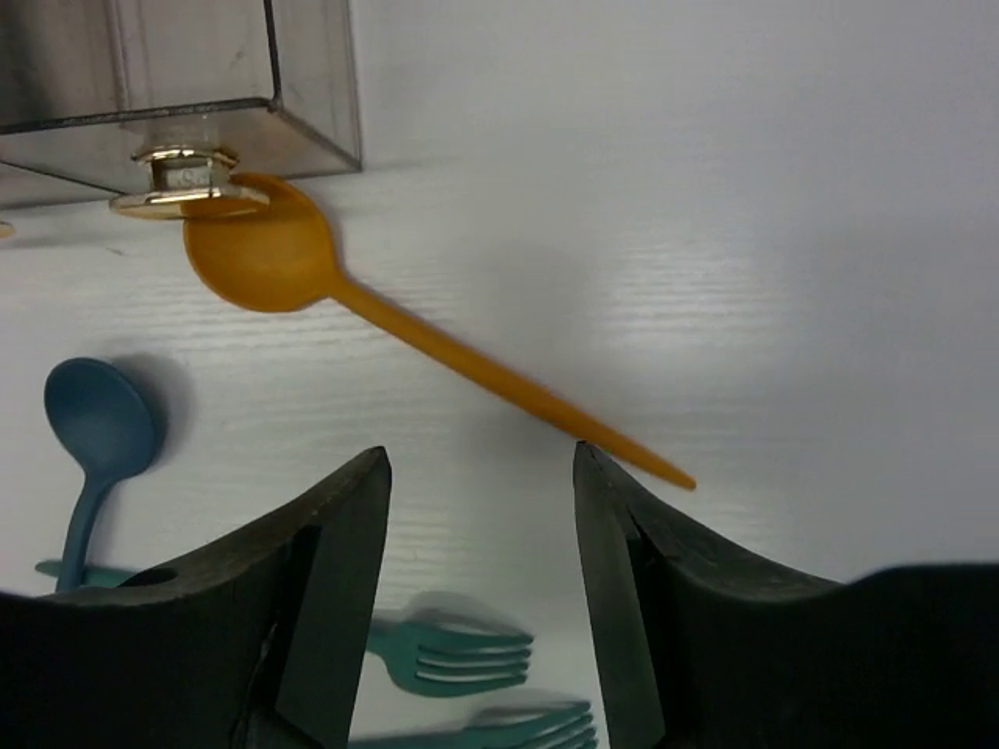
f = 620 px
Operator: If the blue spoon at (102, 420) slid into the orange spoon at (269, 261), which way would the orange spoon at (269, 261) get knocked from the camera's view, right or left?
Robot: Right.
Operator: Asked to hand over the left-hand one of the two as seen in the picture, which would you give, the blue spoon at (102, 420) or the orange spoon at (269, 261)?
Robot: The blue spoon.
